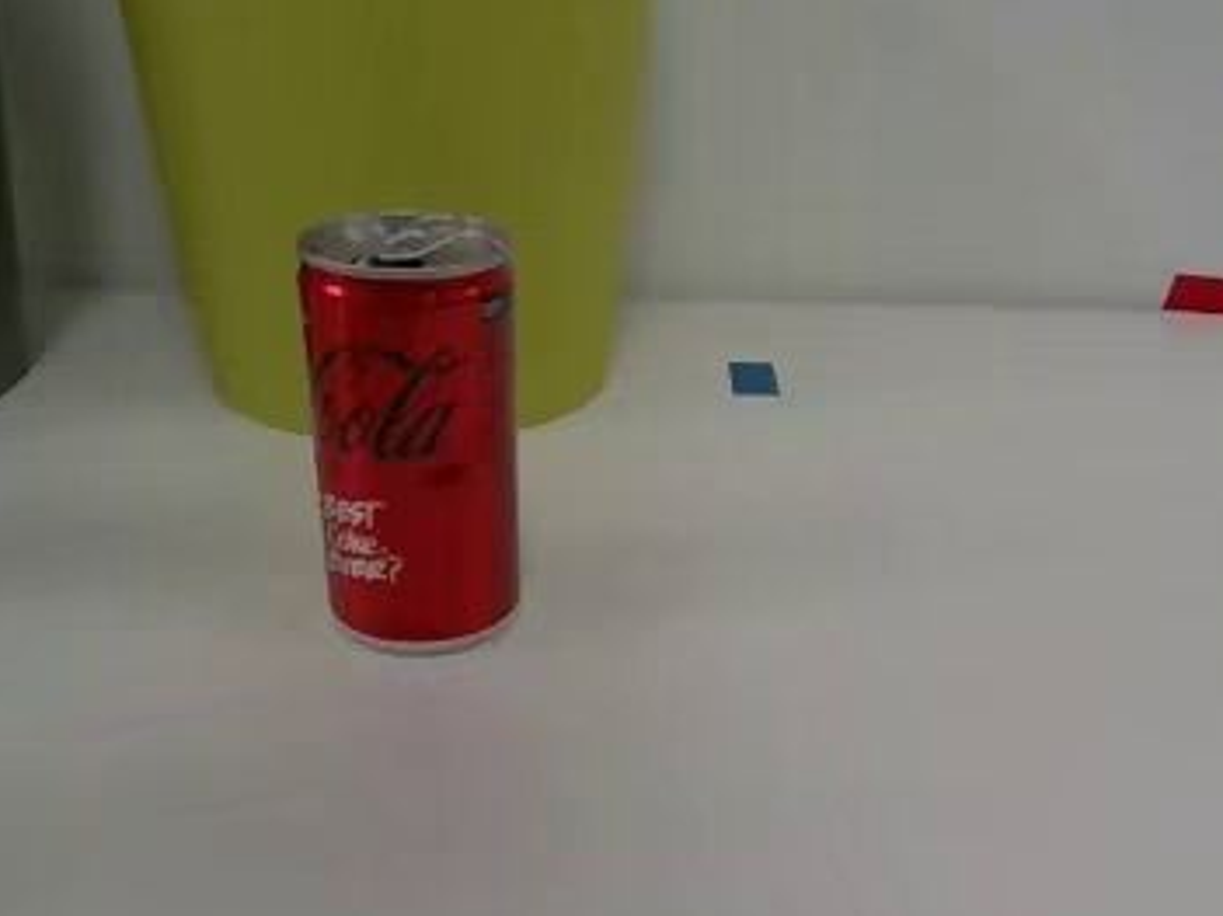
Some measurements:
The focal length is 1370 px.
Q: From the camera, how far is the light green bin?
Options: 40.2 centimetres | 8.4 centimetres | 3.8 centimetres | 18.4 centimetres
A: 40.2 centimetres
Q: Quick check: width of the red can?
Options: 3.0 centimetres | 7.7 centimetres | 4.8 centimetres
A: 4.8 centimetres
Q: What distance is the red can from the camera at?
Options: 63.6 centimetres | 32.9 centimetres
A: 32.9 centimetres
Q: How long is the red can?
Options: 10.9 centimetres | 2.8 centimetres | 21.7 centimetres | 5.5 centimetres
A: 10.9 centimetres
